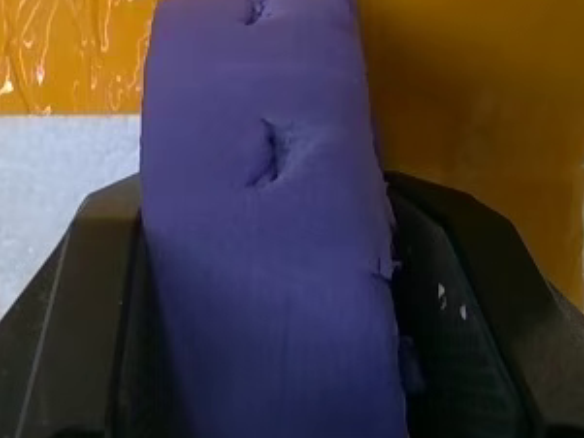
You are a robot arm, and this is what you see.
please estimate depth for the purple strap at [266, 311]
7.5 cm from the camera.
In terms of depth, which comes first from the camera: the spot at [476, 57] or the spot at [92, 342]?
Pretty sure it's the spot at [92, 342].
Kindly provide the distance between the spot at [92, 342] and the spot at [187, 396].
Somewhere around 1.5 cm.
